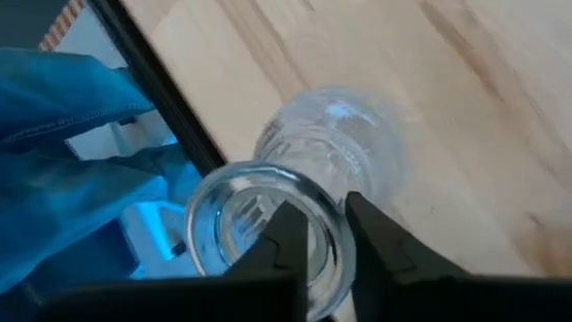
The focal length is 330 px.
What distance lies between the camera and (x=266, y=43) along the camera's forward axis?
0.736 ft

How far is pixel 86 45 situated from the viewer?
58.76 inches

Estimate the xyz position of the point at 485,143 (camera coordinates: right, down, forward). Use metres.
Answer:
(0.111, -0.010, 0.181)

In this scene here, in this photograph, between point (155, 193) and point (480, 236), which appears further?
point (155, 193)

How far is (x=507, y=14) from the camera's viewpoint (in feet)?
0.523

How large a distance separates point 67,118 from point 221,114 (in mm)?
581

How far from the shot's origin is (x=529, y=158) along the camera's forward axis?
0.173 meters

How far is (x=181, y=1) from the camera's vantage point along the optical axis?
246 millimetres

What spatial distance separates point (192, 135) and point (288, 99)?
0.281ft

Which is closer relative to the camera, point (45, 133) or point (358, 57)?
point (358, 57)

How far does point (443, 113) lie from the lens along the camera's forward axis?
0.186m

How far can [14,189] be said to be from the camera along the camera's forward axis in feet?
1.632

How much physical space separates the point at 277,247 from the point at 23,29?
2161 millimetres

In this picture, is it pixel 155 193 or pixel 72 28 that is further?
pixel 72 28

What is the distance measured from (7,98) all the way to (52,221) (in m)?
0.247

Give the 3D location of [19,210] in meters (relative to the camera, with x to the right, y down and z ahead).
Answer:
(-0.380, 0.070, 0.487)

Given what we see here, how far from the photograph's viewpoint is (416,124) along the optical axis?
195 millimetres
